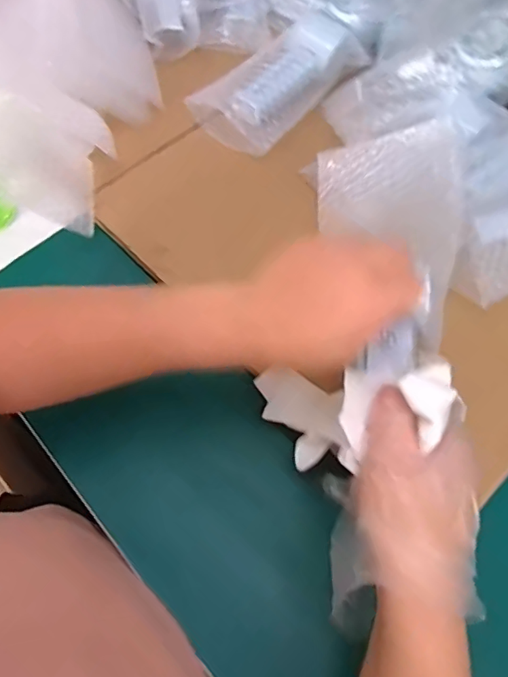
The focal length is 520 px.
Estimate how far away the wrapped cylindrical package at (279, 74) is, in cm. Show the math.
Edges: (210, 136), (354, 33)
Actual size ≈ 19.9 cm
Size in the image = √((354 − 210)² + (136 − 33)²) = 177 px
Distance = focal length × actual size / size in the image = 520 × 19.9 / 177 = 58.5 cm
